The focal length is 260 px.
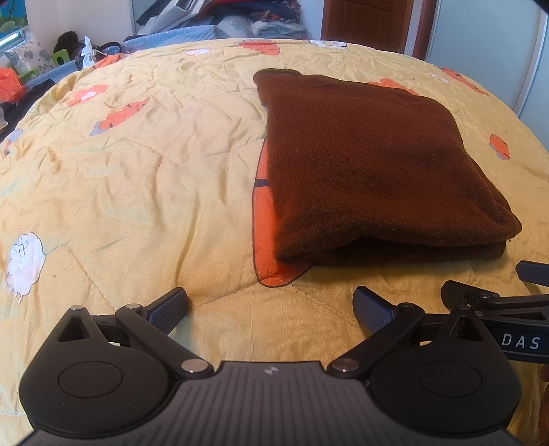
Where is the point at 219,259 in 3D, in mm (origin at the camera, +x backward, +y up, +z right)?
(-161, -19, -32)

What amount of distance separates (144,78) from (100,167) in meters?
0.266

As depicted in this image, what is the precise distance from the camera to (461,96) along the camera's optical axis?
0.393 meters

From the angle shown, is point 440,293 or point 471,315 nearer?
point 471,315

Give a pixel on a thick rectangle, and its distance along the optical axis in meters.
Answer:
(373,168), 0.160 meters

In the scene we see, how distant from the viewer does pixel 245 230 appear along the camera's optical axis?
6.85 inches

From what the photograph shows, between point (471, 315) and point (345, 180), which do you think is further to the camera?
point (345, 180)

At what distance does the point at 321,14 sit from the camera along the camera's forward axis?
166.9cm

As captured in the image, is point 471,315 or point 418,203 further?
point 418,203

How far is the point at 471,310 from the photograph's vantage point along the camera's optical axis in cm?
7.6

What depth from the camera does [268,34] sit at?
1.511m

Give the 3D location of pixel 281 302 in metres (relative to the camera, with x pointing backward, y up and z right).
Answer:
(-0.145, -0.043, 0.006)

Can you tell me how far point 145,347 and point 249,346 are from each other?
0.072m

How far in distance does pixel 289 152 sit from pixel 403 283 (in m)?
0.118

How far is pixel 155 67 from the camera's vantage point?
40.7 centimetres

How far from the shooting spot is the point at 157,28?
128.0cm

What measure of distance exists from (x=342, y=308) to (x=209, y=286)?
0.262 feet

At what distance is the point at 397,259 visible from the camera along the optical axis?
158 millimetres
